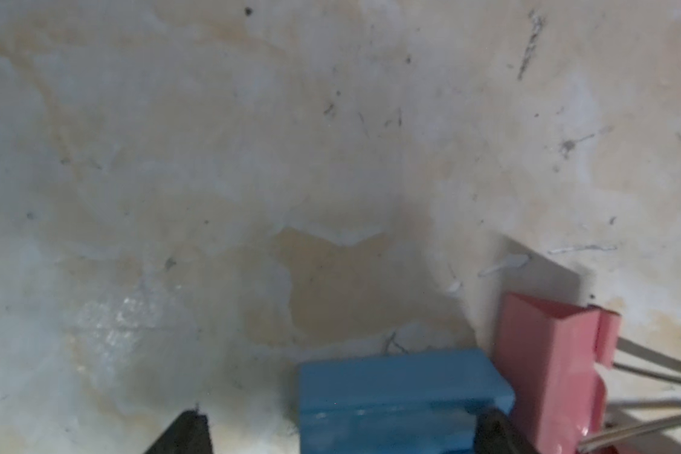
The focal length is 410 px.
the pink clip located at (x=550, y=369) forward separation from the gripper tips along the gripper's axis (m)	0.008
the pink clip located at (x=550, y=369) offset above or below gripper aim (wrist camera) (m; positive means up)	+0.009
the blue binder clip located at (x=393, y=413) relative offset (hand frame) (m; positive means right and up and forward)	[+0.010, +0.005, +0.000]
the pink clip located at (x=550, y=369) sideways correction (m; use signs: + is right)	+0.049
